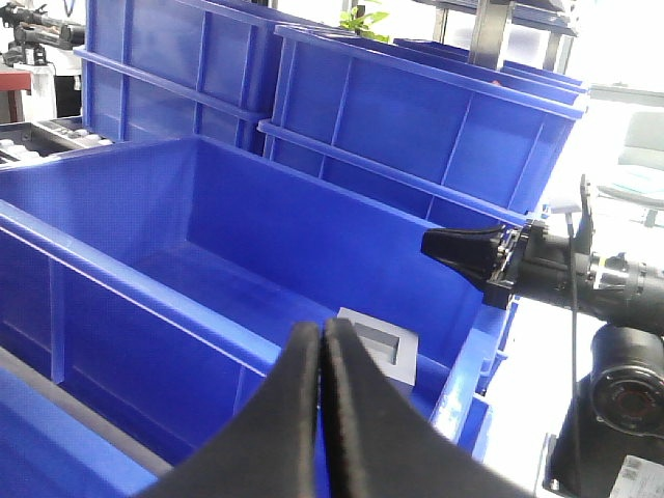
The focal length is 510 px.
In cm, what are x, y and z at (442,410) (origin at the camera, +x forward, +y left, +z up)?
(32.6, -7.8, -11.5)

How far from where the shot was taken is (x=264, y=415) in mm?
78

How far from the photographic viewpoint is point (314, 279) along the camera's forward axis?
703mm

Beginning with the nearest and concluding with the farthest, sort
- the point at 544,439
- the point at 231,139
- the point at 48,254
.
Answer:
1. the point at 48,254
2. the point at 544,439
3. the point at 231,139

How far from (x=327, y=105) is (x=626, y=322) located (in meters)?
0.526

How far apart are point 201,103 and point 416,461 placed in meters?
0.951

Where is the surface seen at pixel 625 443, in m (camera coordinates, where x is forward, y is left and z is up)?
(0.430, -0.255, -0.180)

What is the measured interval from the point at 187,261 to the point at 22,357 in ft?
0.926

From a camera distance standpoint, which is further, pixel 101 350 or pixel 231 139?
pixel 231 139

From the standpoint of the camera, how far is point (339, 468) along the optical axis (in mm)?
70

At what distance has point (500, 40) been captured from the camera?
95.7cm

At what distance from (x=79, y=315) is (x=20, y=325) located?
9.2 centimetres

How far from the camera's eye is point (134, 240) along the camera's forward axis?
694 mm

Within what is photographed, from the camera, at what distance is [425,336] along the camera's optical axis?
25.39 inches

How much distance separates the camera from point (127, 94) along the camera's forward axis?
1.053 m

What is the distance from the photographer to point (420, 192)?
772 millimetres

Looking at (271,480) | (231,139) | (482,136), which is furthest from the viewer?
(231,139)

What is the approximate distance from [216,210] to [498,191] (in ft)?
1.327

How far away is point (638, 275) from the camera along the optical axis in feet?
1.330

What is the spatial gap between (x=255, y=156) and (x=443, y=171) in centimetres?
27.3

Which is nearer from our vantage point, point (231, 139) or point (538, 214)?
point (538, 214)

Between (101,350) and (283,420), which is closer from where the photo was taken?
(283,420)

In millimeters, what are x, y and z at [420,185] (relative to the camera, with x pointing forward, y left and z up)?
(760, -151, 63)
